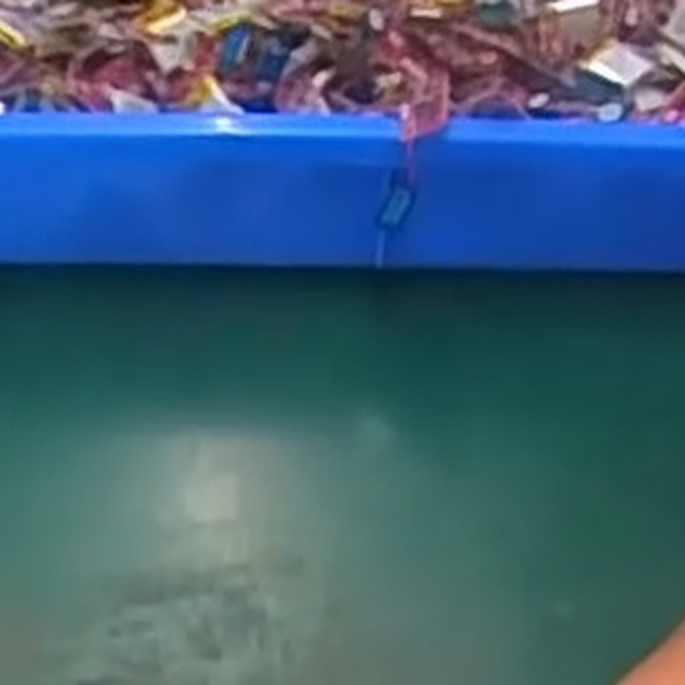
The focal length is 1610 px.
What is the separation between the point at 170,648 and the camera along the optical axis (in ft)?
1.349

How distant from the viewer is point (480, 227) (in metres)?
0.495

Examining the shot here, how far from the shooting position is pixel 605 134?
18.99 inches

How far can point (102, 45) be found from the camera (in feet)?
1.719

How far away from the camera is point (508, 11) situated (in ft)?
1.824

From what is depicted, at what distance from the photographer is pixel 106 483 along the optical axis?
17.74 inches

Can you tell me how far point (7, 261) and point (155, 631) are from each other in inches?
5.80

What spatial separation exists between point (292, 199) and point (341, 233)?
2.2 cm

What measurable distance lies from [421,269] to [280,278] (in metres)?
0.046

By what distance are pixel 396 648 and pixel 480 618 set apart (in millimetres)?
26

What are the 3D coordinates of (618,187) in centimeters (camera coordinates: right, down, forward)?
(8.5, -4.8, 49.4)

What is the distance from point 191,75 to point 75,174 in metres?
0.065

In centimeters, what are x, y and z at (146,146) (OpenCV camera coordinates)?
(-5.8, -5.8, 47.5)

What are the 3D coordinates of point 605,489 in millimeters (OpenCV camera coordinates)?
(76, 42, 468)

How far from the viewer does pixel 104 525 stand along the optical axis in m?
0.440

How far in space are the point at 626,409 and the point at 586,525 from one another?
5.2cm

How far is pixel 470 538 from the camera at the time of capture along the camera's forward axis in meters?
0.451

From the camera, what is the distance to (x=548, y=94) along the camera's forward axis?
0.527 metres
